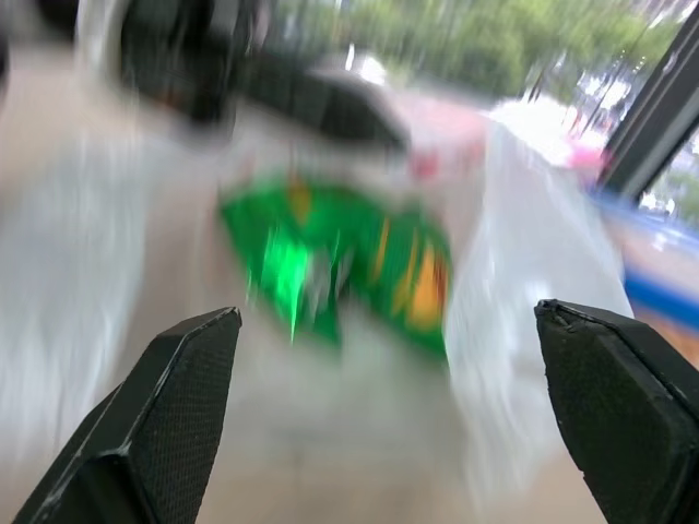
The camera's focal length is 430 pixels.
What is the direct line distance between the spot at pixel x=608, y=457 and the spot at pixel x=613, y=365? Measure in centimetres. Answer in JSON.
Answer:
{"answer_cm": 1.6}
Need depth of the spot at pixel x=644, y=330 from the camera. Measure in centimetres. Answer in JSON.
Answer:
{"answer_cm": 7.5}
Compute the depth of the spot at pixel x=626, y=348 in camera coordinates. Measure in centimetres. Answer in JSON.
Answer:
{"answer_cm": 7.2}
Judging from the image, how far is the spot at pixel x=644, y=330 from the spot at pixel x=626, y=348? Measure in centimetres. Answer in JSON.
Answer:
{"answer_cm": 0.7}
